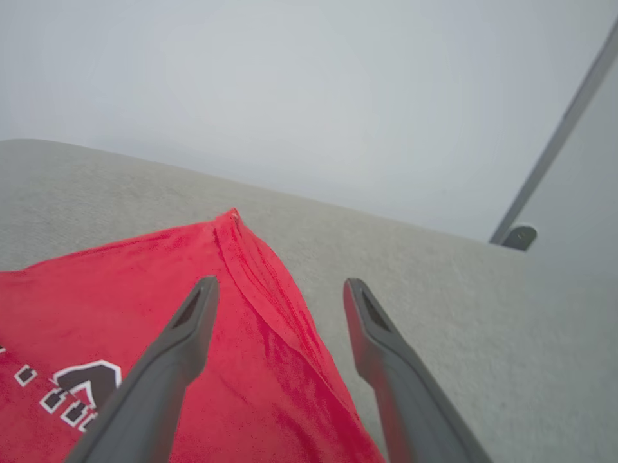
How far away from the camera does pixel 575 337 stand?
0.947 ft

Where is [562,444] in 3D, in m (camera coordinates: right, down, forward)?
(0.167, 0.140, 0.217)

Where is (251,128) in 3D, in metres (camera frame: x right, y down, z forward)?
(-0.105, -0.186, 0.568)

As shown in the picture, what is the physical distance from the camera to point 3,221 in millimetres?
322

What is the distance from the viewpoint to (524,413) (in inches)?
9.03

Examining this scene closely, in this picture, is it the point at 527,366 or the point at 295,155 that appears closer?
the point at 527,366

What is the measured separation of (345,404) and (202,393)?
0.100m

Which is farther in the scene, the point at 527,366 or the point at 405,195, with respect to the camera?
the point at 405,195

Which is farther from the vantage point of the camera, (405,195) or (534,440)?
(405,195)

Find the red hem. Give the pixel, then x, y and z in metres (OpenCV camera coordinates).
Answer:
(265, 303), at (-0.038, 0.063, 0.278)

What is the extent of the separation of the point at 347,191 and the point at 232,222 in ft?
1.012

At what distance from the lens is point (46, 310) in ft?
0.776

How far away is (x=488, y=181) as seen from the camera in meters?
0.512

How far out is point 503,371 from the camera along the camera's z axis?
0.829ft

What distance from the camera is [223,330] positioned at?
256 mm

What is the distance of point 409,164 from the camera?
532mm

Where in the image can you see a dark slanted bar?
(566,122)

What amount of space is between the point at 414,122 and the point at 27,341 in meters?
0.520

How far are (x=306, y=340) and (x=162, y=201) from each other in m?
0.251
